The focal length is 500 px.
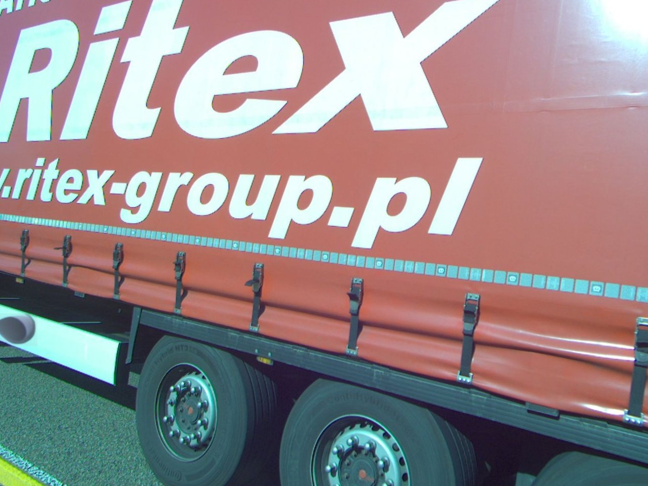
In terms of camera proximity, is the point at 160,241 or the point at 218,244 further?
the point at 160,241

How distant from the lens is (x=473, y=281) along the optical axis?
2.09m

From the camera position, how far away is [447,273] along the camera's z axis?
2.12 m

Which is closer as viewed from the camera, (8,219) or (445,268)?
(445,268)

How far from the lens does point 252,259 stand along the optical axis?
3.23m

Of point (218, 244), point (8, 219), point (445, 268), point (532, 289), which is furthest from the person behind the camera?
point (8, 219)

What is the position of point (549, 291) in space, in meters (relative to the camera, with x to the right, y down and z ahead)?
(0.89, 0.18, 1.90)

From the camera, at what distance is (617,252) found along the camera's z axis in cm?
217

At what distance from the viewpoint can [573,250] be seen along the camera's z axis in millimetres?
2227

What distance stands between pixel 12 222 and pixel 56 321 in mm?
3503

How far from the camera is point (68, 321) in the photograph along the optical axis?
295 inches

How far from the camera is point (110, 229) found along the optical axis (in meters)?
3.72

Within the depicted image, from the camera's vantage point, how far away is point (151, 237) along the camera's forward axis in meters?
3.40

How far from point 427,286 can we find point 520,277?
67 cm

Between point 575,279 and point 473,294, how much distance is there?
0.50m

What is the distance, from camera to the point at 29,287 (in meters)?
5.47

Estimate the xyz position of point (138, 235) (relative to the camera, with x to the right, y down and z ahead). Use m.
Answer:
(-1.21, -0.04, 3.48)

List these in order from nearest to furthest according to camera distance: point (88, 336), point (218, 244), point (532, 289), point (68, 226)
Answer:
point (532, 289) → point (218, 244) → point (68, 226) → point (88, 336)

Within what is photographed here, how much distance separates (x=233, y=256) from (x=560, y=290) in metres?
2.04

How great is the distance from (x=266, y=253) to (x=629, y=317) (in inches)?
70.8

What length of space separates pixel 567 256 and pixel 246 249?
1659mm

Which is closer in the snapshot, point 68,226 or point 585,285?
point 585,285

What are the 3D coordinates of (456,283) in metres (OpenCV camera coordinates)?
(0.60, 0.17, 2.21)
